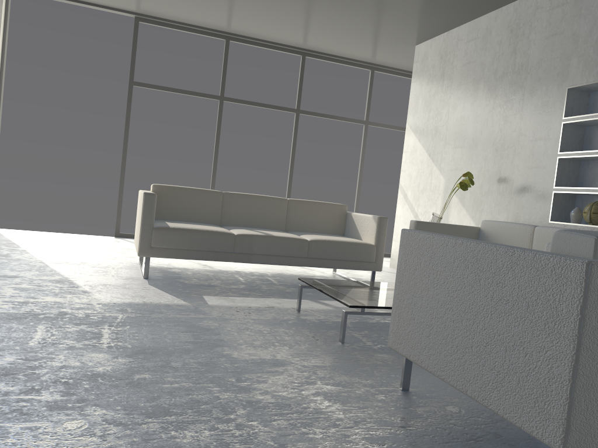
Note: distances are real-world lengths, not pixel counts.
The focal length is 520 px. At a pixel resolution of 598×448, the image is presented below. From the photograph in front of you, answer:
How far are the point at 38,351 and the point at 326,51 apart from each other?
5334mm

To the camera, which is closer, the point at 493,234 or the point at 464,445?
the point at 464,445

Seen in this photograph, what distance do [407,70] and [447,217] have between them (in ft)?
8.92

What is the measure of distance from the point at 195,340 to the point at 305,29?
4313 mm

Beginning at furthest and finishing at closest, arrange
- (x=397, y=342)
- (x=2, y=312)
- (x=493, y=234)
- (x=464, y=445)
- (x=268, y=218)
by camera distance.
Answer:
(x=268, y=218)
(x=493, y=234)
(x=2, y=312)
(x=397, y=342)
(x=464, y=445)

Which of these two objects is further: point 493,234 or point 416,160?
point 416,160

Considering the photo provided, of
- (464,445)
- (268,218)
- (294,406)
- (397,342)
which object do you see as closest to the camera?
(464,445)

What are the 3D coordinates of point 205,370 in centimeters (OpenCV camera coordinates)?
(-34, 53, 189)

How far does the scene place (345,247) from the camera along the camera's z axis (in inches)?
158

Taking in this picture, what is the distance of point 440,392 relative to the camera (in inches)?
75.8

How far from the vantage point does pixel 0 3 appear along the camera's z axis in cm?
517

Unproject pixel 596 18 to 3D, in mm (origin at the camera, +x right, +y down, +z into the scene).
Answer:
(2047, -1412, 3562)

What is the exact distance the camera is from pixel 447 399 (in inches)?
73.4

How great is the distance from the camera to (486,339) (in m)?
1.40

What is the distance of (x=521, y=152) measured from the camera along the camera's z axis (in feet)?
13.5

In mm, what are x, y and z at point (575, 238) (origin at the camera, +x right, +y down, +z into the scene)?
(678, 36, 1269)

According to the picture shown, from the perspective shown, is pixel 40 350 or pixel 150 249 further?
pixel 150 249

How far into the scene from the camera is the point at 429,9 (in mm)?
4709

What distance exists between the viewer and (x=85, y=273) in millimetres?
3497

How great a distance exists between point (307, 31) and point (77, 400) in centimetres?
498

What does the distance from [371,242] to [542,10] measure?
225 centimetres

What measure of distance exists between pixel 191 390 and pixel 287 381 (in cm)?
36

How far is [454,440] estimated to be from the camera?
5.03 ft
